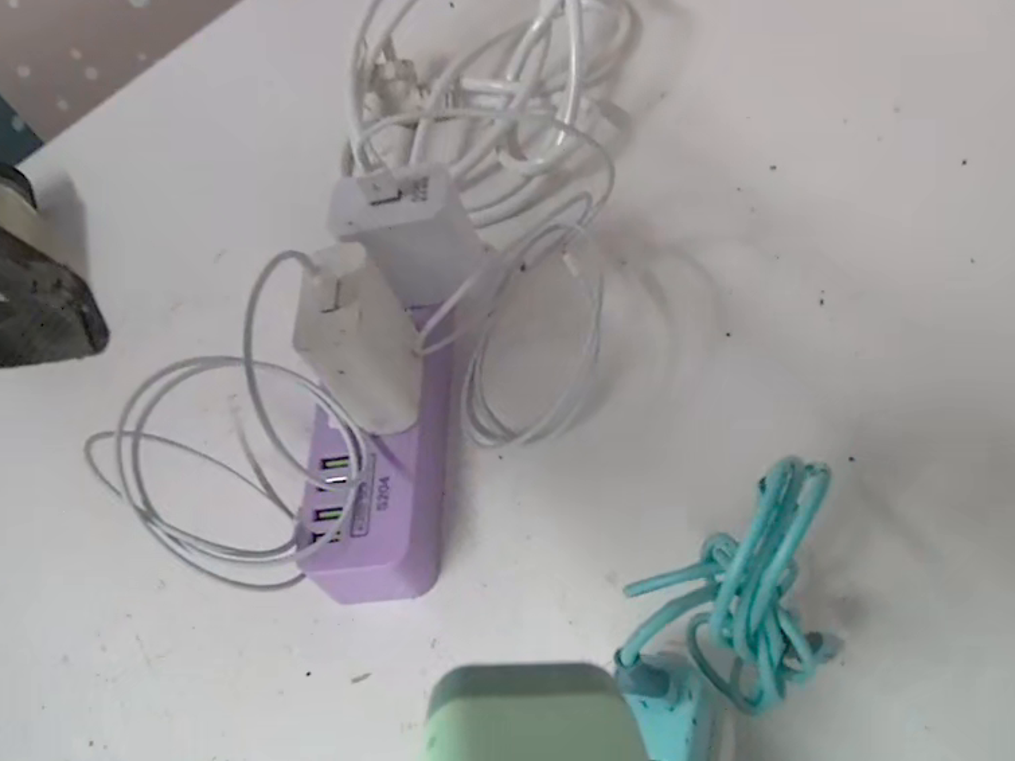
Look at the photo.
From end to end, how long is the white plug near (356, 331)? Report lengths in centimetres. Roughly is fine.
around 7 centimetres
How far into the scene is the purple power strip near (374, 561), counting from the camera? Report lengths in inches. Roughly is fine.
around 14 inches
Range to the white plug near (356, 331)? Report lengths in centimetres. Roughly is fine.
around 32 centimetres
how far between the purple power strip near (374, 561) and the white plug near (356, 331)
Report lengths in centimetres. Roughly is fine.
around 8 centimetres
